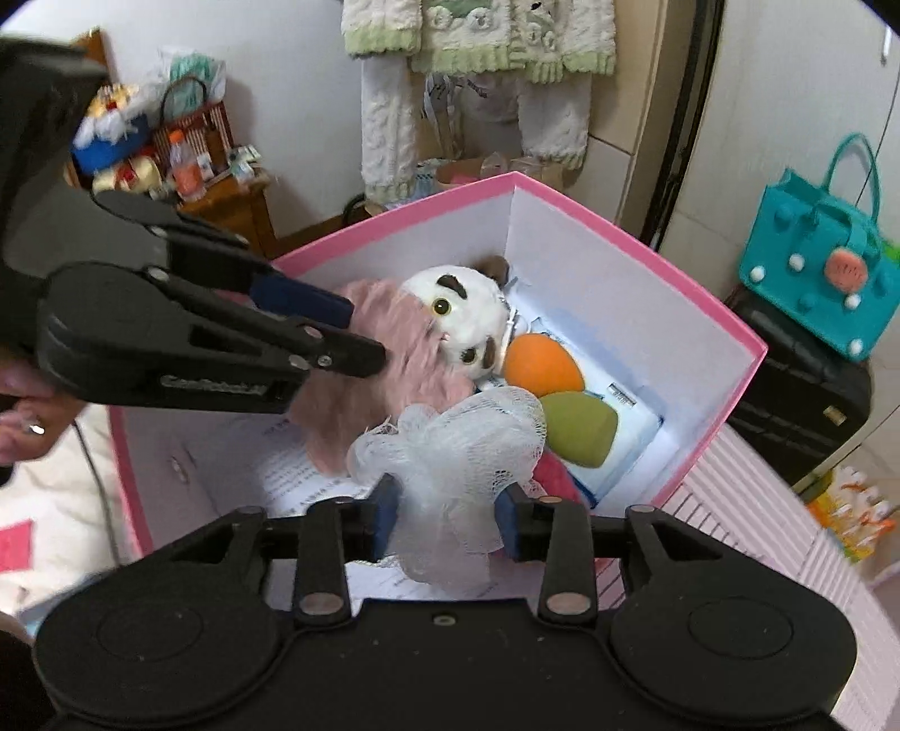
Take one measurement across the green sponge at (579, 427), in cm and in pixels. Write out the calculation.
Physical size ≈ 4.3 cm
Edges: (579, 392), (579, 465)
Size in pixels = 465 − 392 = 73 px
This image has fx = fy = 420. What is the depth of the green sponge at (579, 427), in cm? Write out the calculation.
Depth = focal length × physical size / size in pixels = 420 × 4.3 / 73 = 24.7 cm
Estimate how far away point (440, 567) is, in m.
0.137
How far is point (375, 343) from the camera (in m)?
0.181
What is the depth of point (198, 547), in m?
0.072
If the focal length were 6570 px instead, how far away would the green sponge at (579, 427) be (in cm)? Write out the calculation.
Depth = focal length × physical size / size in pixels = 6570 × 4.3 / 73 = 387.0 cm
